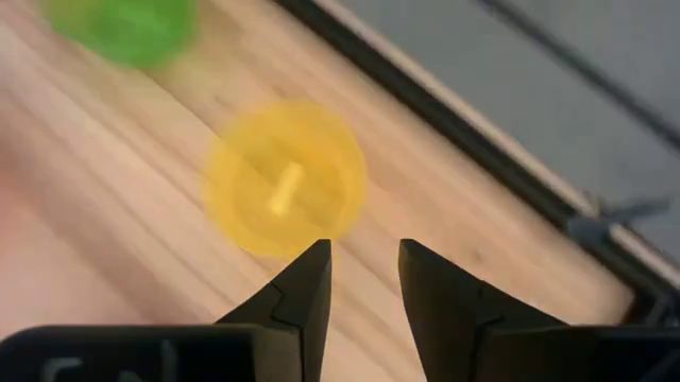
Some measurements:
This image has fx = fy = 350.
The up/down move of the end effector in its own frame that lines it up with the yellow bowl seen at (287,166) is 2.5cm down.
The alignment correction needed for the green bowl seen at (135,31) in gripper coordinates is 19.1cm left and 8.5cm up.
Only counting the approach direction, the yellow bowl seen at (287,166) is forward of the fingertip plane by 18.7cm.
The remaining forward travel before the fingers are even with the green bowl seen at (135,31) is 23.8cm.
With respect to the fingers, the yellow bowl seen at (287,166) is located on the left.
